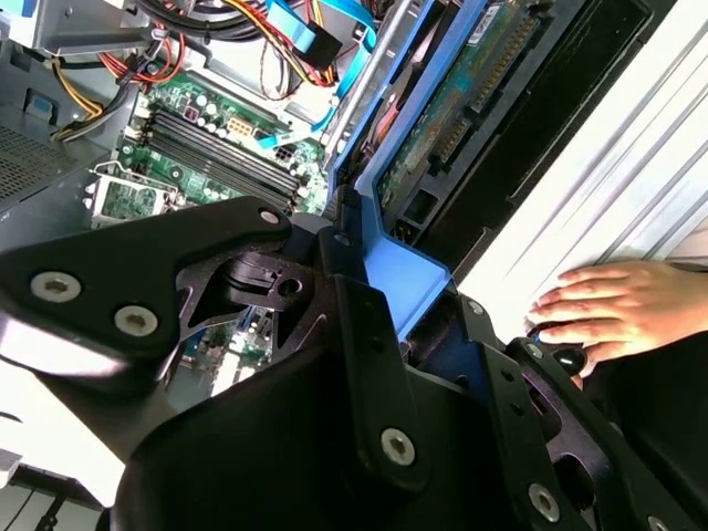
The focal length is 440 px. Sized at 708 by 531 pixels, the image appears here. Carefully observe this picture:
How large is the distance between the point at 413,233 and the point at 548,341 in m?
0.372

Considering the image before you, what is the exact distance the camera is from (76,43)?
23.3 centimetres

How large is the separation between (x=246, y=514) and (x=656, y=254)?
1.692 ft

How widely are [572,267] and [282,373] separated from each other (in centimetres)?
44.9

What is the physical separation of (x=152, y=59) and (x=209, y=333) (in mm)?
267

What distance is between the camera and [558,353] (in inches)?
17.51

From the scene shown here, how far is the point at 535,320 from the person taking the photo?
46.6 cm

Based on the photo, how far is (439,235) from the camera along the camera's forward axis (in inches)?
5.46

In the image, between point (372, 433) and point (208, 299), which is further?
point (208, 299)

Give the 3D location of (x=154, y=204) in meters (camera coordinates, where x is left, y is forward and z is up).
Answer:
(0.180, 0.395, 0.054)

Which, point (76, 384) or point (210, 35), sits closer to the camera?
point (76, 384)

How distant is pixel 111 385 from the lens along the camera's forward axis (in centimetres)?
6.5

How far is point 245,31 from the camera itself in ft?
0.982

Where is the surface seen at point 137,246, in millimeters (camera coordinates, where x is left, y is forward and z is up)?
(40, 81, 3)

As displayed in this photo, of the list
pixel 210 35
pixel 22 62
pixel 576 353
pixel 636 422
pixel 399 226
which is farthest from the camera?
pixel 636 422

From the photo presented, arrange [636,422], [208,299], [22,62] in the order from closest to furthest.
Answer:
[208,299] < [22,62] < [636,422]

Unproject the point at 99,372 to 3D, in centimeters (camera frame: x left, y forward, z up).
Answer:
(3.7, 6.3, -1.6)

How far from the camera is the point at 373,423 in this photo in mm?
67

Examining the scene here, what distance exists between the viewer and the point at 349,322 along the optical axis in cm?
8.5

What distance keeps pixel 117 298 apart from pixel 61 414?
0.060 feet

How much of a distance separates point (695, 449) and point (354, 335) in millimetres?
712

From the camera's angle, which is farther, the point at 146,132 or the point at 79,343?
the point at 146,132

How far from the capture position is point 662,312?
1.392 feet
